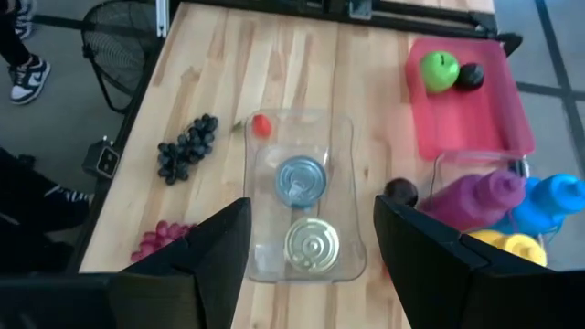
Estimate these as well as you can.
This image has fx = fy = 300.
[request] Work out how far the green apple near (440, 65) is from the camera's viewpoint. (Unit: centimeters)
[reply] Roughly 56.5 cm
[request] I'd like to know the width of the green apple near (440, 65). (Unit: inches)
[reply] Roughly 2.9 in
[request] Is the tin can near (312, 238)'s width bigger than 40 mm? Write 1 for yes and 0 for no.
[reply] 1
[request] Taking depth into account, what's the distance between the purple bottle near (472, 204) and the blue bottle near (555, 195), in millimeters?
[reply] Roughly 89 mm
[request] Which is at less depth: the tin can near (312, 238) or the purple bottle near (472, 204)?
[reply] The purple bottle
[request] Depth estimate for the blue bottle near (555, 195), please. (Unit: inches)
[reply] Roughly 14.0 in
